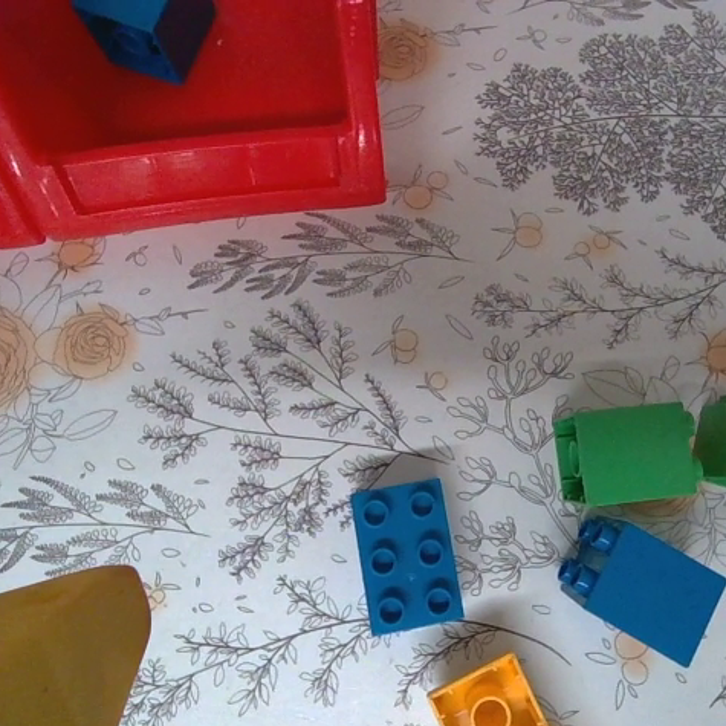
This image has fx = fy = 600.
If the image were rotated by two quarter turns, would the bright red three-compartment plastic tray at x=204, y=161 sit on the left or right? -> right
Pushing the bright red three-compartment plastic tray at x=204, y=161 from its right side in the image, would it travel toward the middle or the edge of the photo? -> the edge
